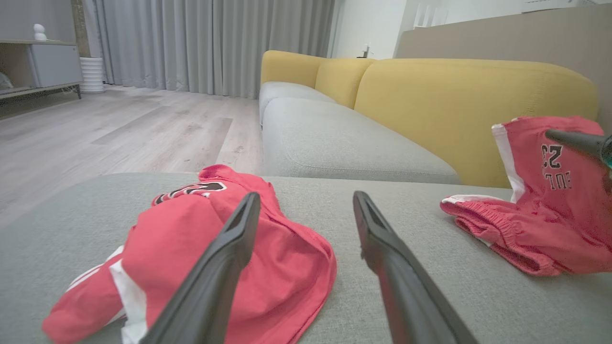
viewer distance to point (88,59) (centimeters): 225.4
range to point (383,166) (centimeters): 64.3
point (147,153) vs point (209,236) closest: point (209,236)
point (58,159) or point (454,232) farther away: point (58,159)
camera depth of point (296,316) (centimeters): 17.6
